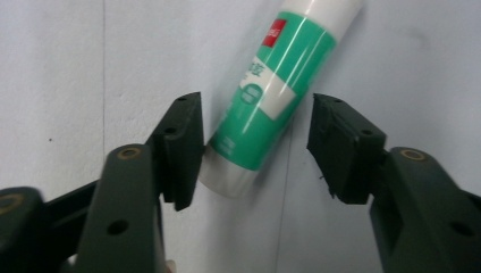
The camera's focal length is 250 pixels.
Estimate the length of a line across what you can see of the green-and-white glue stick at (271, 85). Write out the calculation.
Physical size ≈ 2.3 cm
Opposite edges: (247, 70), (299, 103)
Apparent size = √((299 - 247)² + (103 - 70)²) = 62 px
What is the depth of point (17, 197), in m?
0.058
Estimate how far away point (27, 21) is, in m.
0.120
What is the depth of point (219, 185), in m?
0.097
